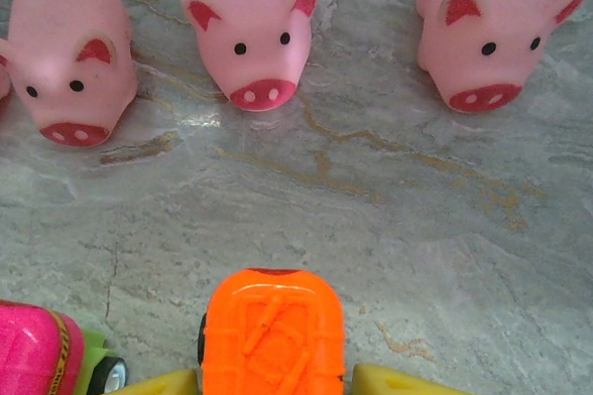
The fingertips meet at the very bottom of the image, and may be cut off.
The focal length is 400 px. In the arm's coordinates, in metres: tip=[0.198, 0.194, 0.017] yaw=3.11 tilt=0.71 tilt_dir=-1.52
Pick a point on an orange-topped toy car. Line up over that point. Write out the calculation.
Orange-topped toy car: pixel (273, 368)
Spot straight below the gripper: (276, 386)
Error right in the picture ≈ 0.002 m
Error up in the picture ≈ 0.006 m
Picture right, in the arm's axes = (cos(yaw), sin(yaw)) = (cos(3.11), sin(3.11)) = (-1.000, 0.032)
Picture up, in the arm's axes = (-sin(yaw), cos(yaw)) = (-0.032, -1.000)
Move = error right · picture right + error up · picture up = 0.002 · (-1.000, 0.032) + 0.006 · (-0.032, -1.000) = (-0.002, -0.006) m
New position = tip + move = (0.198, 0.194) + (-0.002, -0.006) = (0.196, 0.188) m
Length of the move = √((-0.002)² + (-0.006)²) = 0.006 m
Lined up to begin with (within 0.02 m)? 0.006 < 0.02, so yes
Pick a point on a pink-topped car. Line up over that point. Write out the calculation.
Pink-topped car: pixel (3, 368)
Spot straight below the gripper: (276, 386)
Error right in the picture ≈ -0.046 m
Error up in the picture ≈ 0.007 m
Picture right, in the arm's axes = (cos(yaw), sin(yaw)) = (cos(3.11), sin(3.11)) = (-1.000, 0.032)
Picture up, in the arm's axes = (-sin(yaw), cos(yaw)) = (-0.032, -1.000)
Move = error right · picture right + error up · picture up = -0.046 · (-1.000, 0.032) + 0.007 · (-0.032, -1.000) = (0.046, -0.008) m
New position = tip + move = (0.198, 0.194) + (0.046, -0.008) = (0.244, 0.186) m
Length of the move = √(0.046² + (-0.008)²) = 0.047 m
Lined up to begin with (within 0.02 m)? 0.047 ≥ 0.02, so no
